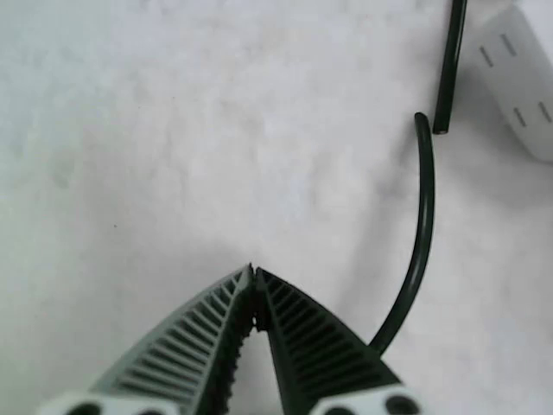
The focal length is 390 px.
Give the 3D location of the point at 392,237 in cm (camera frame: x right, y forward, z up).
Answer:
(4.1, 13.9, -1.1)

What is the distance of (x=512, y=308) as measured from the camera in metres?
0.13

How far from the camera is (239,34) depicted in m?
0.17

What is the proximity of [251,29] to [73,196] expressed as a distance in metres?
0.10

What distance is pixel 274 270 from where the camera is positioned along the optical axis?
0.480 ft

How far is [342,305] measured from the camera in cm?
13.9

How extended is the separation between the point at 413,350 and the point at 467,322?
20 mm

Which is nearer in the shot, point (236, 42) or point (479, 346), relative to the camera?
point (479, 346)

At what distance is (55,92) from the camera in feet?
0.60

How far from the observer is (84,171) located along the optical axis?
172 millimetres

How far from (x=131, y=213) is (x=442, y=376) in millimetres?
131

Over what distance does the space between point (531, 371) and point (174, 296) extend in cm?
12.5

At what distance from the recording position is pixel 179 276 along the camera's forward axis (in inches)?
6.07

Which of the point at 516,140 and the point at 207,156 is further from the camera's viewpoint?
the point at 207,156

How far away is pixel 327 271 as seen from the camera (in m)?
0.14

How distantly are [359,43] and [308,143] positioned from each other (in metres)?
0.04

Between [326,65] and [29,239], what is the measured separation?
0.15 metres

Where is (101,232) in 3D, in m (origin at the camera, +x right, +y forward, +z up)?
(-0.074, 0.165, -0.010)

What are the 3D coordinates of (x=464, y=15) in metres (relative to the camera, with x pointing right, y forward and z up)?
(0.069, 0.145, 0.071)

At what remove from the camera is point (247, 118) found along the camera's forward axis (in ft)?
0.52
